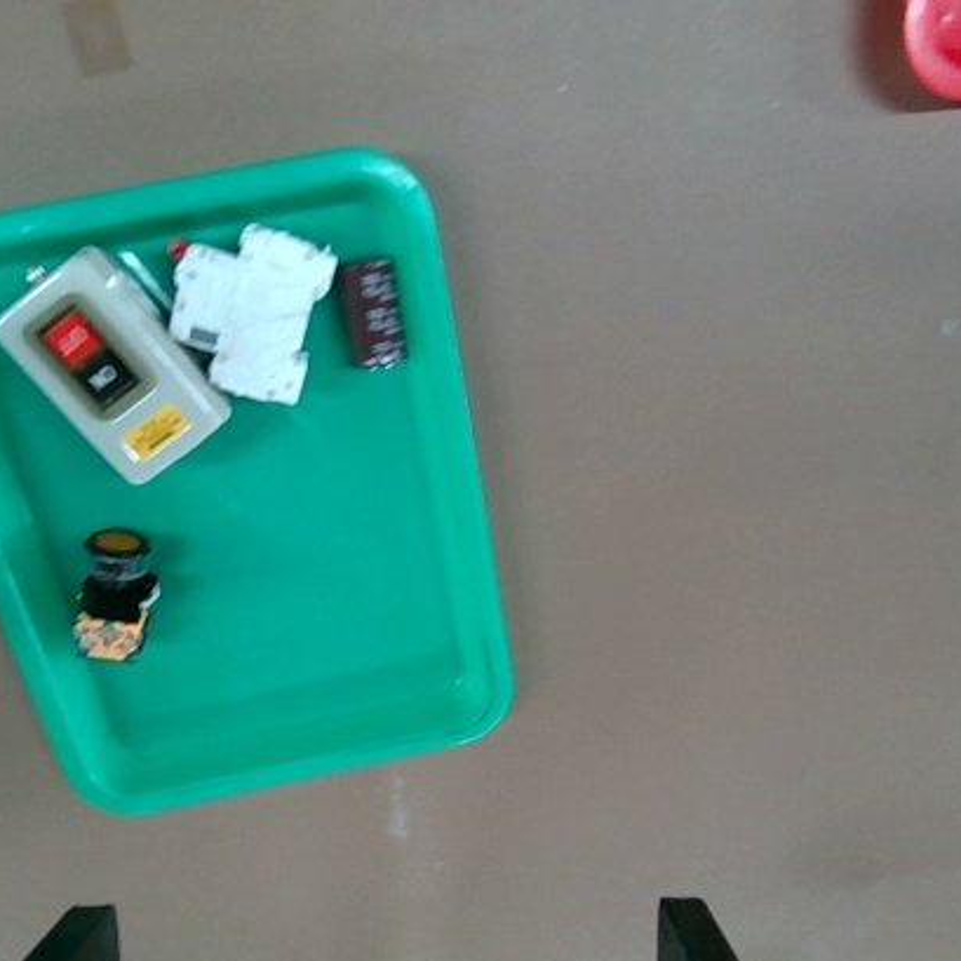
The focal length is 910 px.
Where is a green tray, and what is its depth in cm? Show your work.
Location: (327, 635)
Endpoints: (137, 187), (257, 789)
Span in the image = sqrt((257 - 137)^2 + (789 - 187)^2) = 614 px
Real span: about 33.1 cm
Depth = focal length * real span / span in the image = 910 * 33.1 / 614 = 49.1 cm
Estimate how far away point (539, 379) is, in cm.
49.5
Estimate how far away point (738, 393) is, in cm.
51.4
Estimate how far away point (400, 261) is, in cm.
44.7
